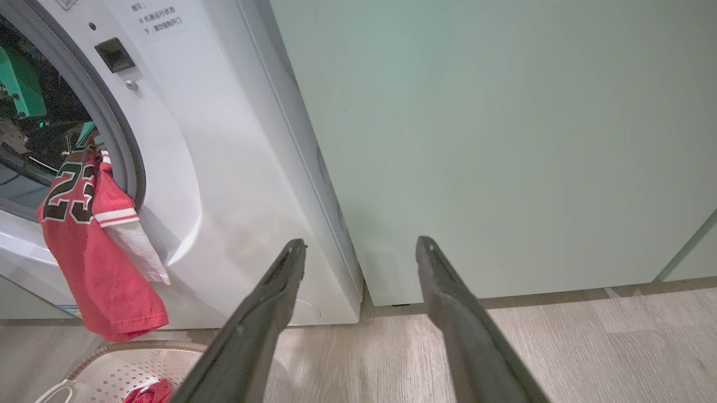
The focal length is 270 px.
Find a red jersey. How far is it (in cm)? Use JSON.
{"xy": [88, 205], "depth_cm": 30.3}
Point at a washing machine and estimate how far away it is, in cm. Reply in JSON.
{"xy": [163, 69], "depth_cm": 19.5}
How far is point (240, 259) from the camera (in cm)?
36.2
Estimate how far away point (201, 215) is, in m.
0.304
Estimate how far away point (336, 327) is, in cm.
52.0
